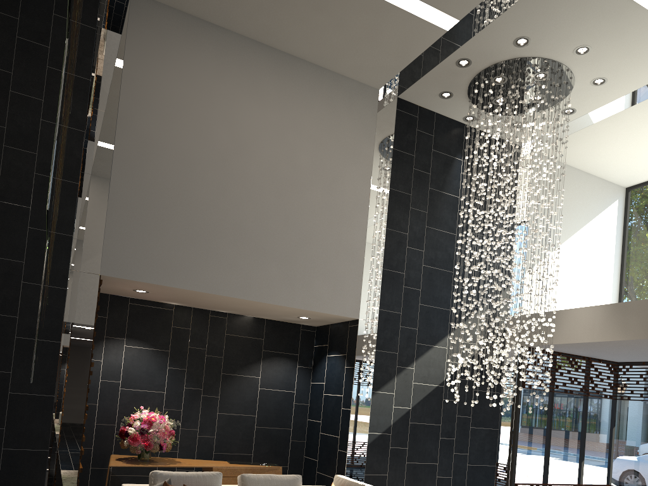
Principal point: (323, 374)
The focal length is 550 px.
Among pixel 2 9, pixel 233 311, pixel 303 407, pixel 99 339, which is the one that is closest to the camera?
pixel 2 9

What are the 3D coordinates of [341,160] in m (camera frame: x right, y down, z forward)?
(0.23, -2.79, 7.13)

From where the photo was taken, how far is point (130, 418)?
647cm

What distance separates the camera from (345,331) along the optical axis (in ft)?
24.7

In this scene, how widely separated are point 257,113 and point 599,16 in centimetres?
383

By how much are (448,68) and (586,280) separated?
4.43 metres

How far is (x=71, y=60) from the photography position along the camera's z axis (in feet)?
8.26

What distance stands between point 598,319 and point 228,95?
554 centimetres

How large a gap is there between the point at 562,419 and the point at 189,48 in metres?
7.58

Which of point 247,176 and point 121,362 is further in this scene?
point 121,362

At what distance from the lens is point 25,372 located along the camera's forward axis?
5491mm

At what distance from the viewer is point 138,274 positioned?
5979mm

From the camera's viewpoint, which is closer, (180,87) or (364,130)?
(180,87)

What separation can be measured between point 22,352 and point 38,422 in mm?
718

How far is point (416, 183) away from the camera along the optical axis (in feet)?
25.1

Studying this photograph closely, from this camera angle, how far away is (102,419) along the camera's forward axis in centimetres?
702

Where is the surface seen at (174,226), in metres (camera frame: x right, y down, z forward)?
(-1.69, -1.66, 6.16)

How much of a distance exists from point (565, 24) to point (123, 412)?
6847 millimetres

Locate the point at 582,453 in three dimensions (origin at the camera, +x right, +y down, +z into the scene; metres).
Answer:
(4.33, 1.33, 9.13)

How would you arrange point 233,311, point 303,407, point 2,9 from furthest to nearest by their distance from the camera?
point 303,407 → point 233,311 → point 2,9

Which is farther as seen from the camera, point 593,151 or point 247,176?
point 593,151

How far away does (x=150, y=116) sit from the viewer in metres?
6.04

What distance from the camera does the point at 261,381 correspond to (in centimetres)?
799
